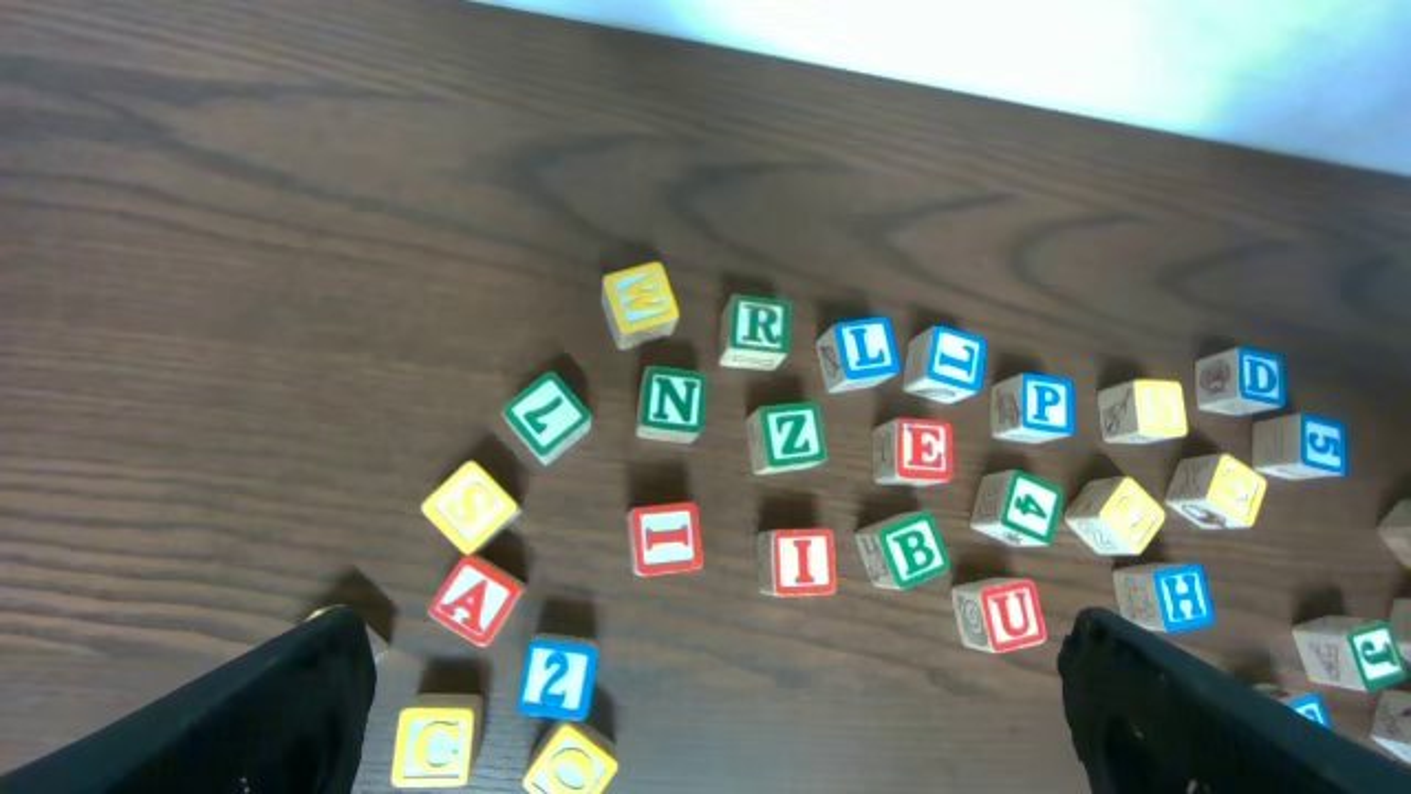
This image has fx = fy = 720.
(1) A tool is carried from the yellow cube at (468, 508) straight over to the block at (1242, 376). Does it head right or left in the picture?
A. left
B. right
Solution: B.
(2) If this photo were mirrored top-to-bottom, would the block at (1242, 376) appear on the right or left of the red-bordered cube at (477, 596)?
A. left
B. right
Solution: B.
(3) Which side should I shove the red-bordered cube at (477, 596) from, left or right, so it slides out of the frame across the closer side edge?
A. left
B. right
Solution: B.
(4) Imagine arms parked at each side of the frame. Which arm, left or right, would need to stretch less to reach the yellow cube at (468, 508)?
A. left
B. right
Solution: A.
(5) Moving your eyes upward from the bottom of the picture, which do you hit first: the yellow cube at (468, 508) or the block at (1242, 376)?
A. the block
B. the yellow cube
Solution: B.
